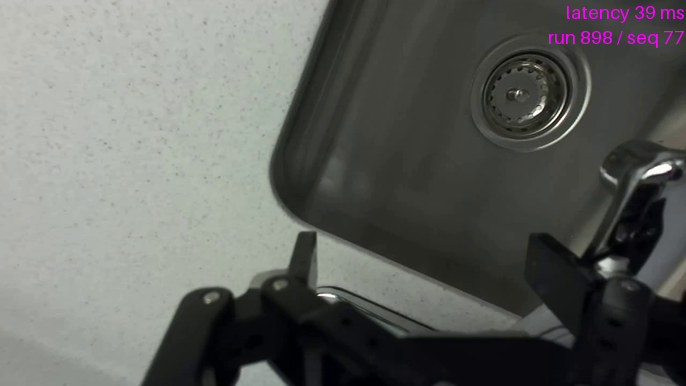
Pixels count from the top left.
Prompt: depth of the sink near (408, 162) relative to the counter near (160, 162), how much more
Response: 13.3 centimeters.

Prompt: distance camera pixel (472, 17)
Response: 38.2 centimeters.

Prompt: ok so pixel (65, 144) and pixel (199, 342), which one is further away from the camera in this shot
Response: Pixel (65, 144).

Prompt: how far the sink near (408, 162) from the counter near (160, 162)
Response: 24.5 centimeters.

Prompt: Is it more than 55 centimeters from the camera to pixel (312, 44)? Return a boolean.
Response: False

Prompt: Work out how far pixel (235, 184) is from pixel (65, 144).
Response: 13.3 centimeters.

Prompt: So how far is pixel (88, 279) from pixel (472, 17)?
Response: 42.1 centimeters.

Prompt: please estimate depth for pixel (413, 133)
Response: 41.8 centimeters.

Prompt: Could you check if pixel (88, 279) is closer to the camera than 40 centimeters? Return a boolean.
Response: True

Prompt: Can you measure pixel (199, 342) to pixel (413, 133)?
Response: 35.8 centimeters.

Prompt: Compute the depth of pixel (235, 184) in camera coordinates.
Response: 29.2 centimeters.

